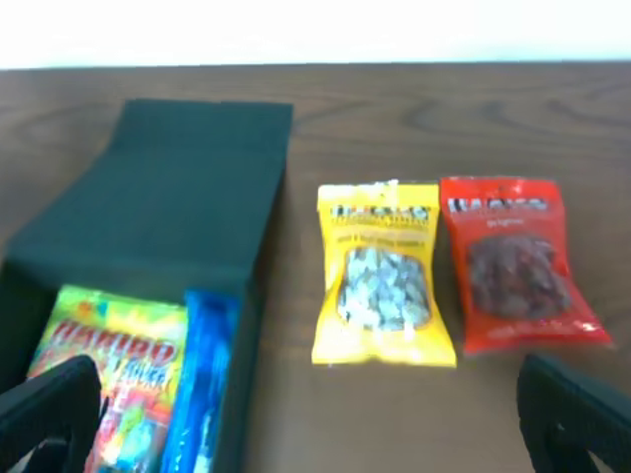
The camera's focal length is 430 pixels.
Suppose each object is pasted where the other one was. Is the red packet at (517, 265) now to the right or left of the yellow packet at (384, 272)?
left
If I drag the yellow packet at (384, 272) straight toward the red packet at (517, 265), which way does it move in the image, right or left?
right
